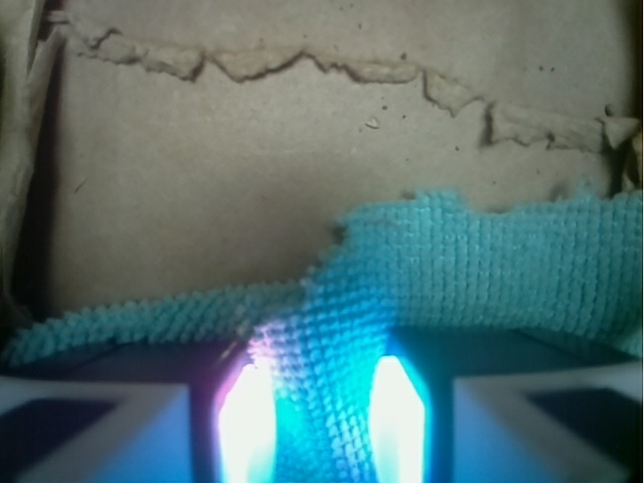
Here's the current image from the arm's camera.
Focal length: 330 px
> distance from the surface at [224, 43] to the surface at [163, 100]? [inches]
0.6 in
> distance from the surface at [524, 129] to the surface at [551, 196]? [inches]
0.6 in
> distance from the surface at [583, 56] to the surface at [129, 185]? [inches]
3.8 in
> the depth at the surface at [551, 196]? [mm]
67 mm
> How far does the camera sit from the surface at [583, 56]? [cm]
6.1 cm
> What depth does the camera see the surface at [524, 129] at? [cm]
6.5 cm
